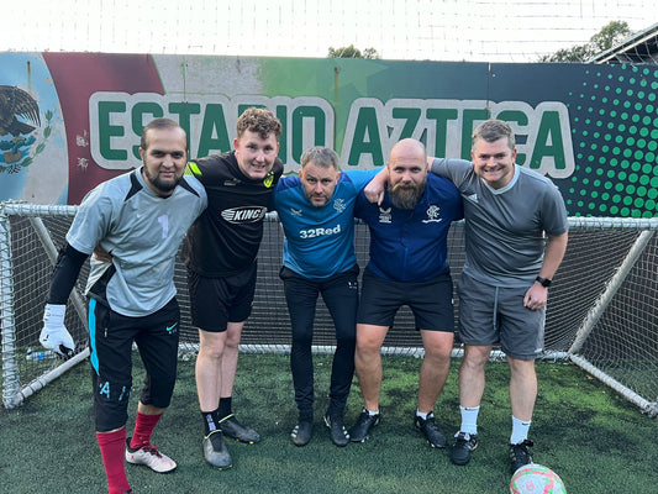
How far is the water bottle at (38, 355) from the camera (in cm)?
396.2
